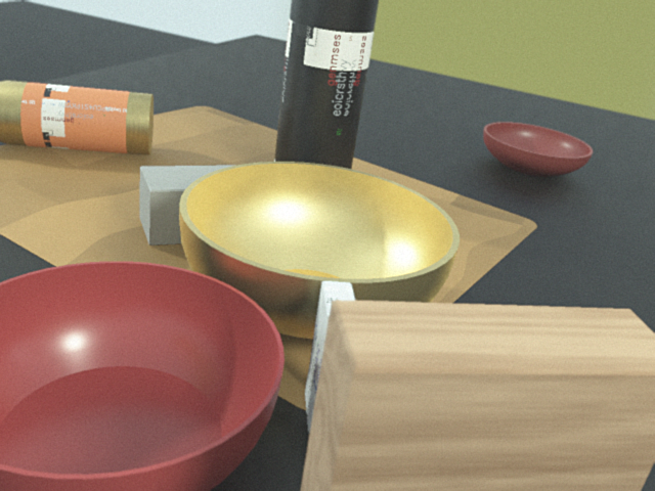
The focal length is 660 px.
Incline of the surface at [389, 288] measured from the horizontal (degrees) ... 89
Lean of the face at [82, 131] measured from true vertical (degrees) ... 5
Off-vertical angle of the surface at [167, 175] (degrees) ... 90
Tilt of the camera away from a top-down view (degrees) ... 63
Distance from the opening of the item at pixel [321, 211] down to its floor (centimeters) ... 5
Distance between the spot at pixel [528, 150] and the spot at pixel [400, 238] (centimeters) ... 30
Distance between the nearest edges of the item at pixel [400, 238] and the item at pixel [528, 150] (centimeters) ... 22
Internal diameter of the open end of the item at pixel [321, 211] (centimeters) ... 12
